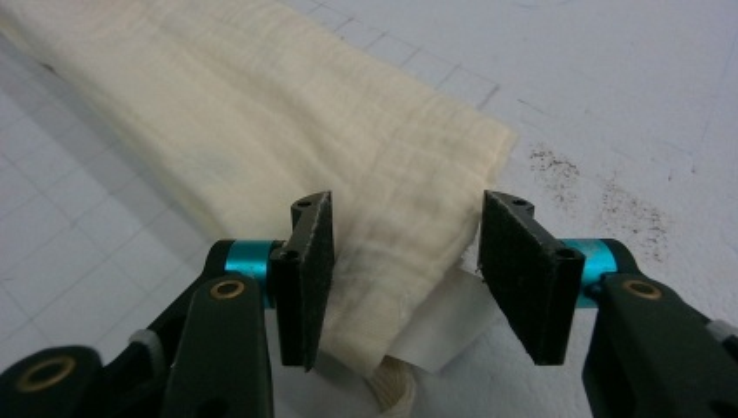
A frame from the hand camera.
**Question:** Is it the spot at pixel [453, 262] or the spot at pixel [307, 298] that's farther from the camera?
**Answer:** The spot at pixel [453, 262]

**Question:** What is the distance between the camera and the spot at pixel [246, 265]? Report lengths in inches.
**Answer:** ~2.9 in

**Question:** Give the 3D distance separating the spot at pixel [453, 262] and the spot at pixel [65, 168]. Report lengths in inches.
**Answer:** ~5.4 in

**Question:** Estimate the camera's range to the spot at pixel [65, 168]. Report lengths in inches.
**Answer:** ~5.2 in

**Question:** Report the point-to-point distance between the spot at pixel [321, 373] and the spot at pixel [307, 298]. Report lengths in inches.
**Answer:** ~1.3 in

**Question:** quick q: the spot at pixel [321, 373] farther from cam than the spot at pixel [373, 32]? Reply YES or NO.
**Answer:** NO

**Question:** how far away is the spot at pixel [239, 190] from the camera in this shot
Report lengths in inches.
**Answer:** ~4.4 in

